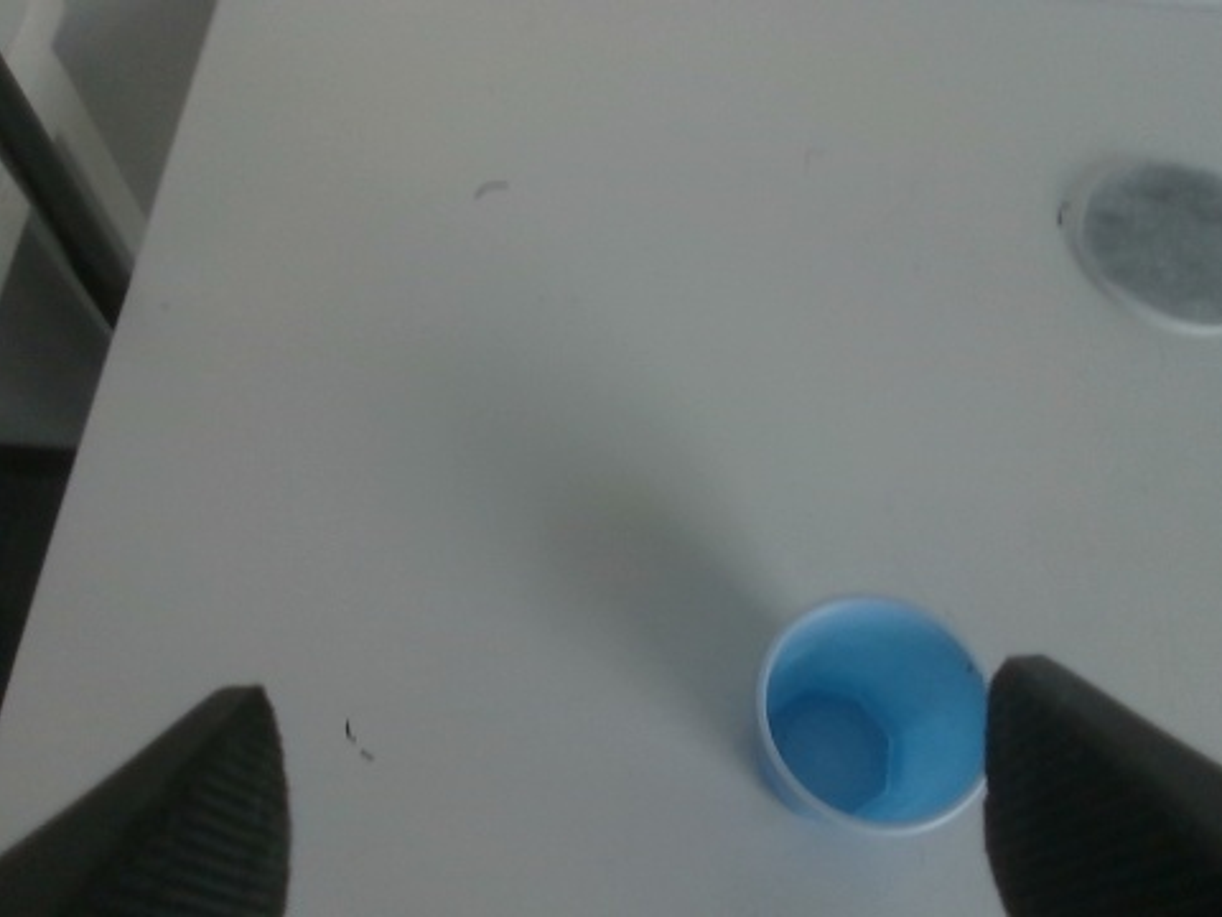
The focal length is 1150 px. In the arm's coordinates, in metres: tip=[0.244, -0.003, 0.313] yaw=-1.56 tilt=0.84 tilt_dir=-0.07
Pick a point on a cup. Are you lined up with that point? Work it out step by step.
Cup: at (871, 714)
Going straight down, the gripper lands: below the picture
Gap right in the picture ≈ 0.110 m
Gap up in the picture ≈ 0.077 m
Picture right, in the arm's axes = (cos(yaw), sin(yaw)) = (cos(-1.56), sin(-1.56)) = (0.011, -1.000)
Picture up, in the arm's axes = (-sin(yaw), cos(yaw)) = (1.000, 0.011)
Move = gap right × picture right + gap up × picture up = 0.110 × (0.011, -1.000) + 0.077 × (1.000, 0.011) = (0.078, -0.109) m
Goal = tip + move = (0.244, -0.003) + (0.078, -0.109) = (0.322, -0.112) m
Distance to move = √(0.078² + (-0.109)²) = 0.134 m
Lined up (within 0.02 m)? 0.134 ≥ 0.02, so no
